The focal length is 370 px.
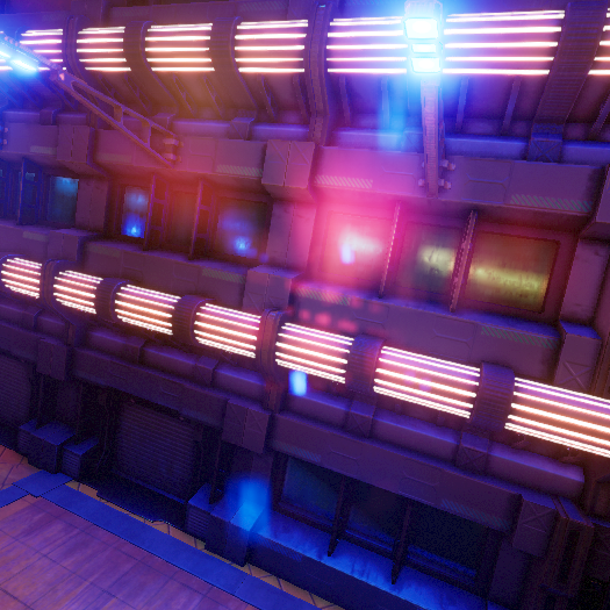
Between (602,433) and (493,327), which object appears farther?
(493,327)

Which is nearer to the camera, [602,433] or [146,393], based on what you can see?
[602,433]

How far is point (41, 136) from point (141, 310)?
16.5 ft

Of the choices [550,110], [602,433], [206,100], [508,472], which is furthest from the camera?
[206,100]

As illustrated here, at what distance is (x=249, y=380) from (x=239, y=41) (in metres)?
5.81

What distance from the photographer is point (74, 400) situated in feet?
30.2

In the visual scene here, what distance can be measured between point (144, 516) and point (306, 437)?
13.6ft

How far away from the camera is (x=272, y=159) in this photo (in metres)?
6.40

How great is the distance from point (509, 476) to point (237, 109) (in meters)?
8.00

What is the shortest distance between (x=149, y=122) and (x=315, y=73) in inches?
118

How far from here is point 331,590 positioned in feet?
21.1

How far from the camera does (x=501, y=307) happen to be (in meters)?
5.73

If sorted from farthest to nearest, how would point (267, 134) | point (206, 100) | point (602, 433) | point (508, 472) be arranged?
point (206, 100) → point (267, 134) → point (508, 472) → point (602, 433)

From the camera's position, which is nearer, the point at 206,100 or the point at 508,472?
the point at 508,472

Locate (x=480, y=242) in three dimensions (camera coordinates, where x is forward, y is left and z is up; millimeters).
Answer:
(5968, -2903, 1028)

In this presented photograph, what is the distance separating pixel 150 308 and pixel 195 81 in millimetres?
4227

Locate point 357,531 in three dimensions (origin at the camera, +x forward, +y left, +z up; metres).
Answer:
(6.96, -1.01, -4.31)

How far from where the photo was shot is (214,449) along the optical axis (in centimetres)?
790

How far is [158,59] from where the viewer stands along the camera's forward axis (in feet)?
22.3

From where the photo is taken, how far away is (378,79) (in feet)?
18.5

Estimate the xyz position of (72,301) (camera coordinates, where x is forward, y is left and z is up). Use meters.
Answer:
(7.80, 4.66, 0.06)

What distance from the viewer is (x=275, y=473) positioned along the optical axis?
737 centimetres

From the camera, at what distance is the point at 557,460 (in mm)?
5423
